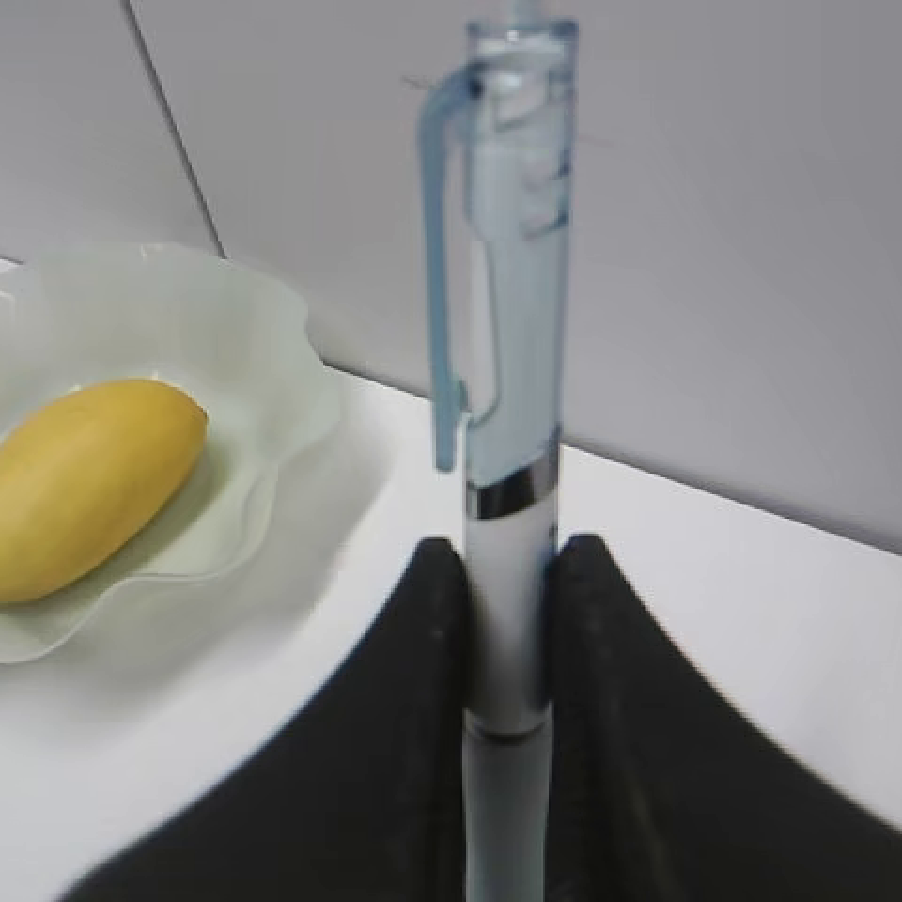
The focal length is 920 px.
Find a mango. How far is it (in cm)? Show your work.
Pixel: (98, 459)
Opposite edges: (5, 438), (116, 549)
Span in the image = √((116 - 5)² + (549 - 438)²) = 157 px
Physical span ≈ 6.1 cm
Depth = focal length · physical span / span in the image = 920 · 6.1 / 157 = 35.7 cm
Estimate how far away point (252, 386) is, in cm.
43.3
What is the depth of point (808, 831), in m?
0.06
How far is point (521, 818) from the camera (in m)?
0.12
